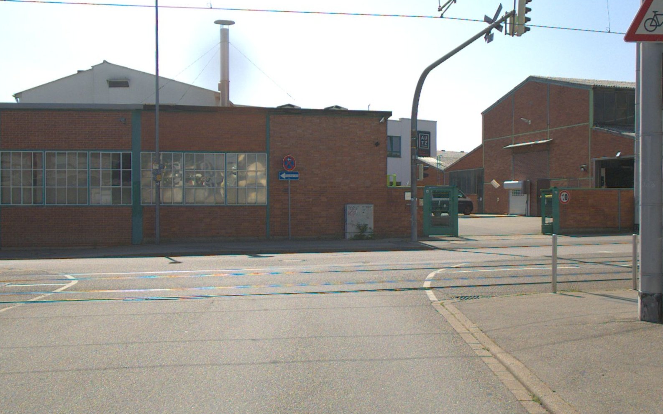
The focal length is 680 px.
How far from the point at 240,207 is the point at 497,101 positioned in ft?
90.1

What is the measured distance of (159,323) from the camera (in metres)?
8.02

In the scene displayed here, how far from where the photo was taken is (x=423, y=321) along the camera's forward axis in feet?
26.8

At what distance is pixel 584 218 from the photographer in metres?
31.0

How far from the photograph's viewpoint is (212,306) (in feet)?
30.5

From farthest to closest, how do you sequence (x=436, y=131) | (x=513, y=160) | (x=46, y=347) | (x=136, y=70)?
(x=436, y=131)
(x=513, y=160)
(x=136, y=70)
(x=46, y=347)

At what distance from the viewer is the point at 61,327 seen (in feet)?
25.5

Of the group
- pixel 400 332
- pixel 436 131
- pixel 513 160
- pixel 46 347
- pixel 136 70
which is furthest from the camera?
pixel 436 131

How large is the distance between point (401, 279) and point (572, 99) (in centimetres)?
3189

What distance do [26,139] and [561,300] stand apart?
889 inches

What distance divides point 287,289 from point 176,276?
2927 mm

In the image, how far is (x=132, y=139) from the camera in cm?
2622

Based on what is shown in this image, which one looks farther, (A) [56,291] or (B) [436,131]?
(B) [436,131]

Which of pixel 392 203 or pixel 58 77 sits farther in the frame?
pixel 58 77

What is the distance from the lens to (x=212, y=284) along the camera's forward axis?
1175 cm

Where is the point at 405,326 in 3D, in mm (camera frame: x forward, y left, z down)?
(7807, -864, 1320)

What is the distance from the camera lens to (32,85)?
42.4m

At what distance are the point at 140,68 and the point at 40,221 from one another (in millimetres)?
18262

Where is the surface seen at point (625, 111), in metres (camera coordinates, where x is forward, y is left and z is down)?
(39.38, -17.30, -5.38)

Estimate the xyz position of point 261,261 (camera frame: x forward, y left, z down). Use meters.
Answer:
(16.66, 1.73, 1.28)

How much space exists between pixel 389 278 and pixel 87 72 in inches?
1389

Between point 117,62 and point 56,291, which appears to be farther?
point 117,62

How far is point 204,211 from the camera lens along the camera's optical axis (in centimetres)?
2674
